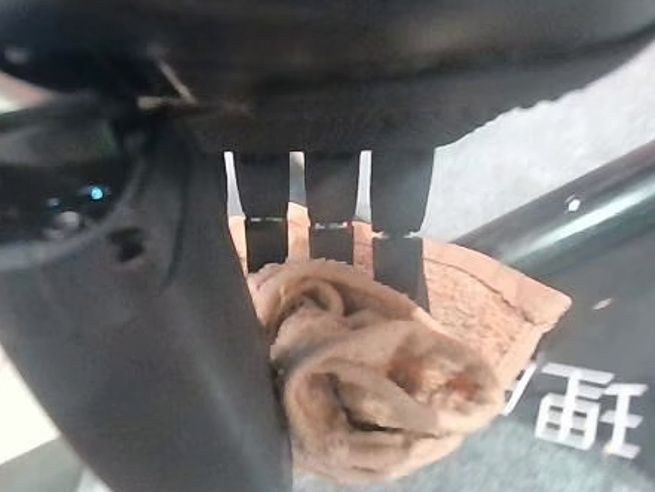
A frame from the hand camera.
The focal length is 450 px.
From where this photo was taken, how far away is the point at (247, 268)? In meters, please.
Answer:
About 0.122m.
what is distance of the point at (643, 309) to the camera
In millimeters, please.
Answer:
About 178mm.
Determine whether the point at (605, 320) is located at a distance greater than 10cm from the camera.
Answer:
Yes.
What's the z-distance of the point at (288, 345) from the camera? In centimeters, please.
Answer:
About 8.9cm.
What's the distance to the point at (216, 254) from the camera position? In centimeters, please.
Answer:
About 6.8cm.
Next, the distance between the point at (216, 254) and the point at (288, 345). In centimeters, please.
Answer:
About 3.0cm.
